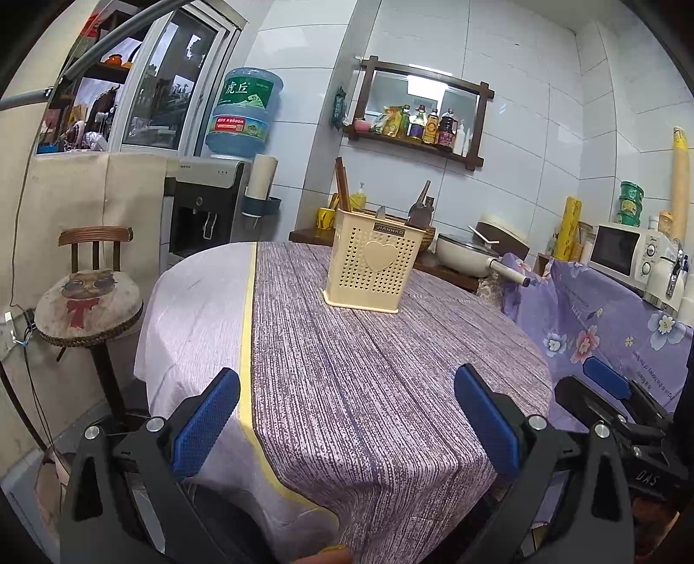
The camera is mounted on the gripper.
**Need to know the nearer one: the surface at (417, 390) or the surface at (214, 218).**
the surface at (417, 390)

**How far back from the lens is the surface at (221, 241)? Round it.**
91 cm

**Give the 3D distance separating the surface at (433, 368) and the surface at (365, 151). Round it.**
133 cm

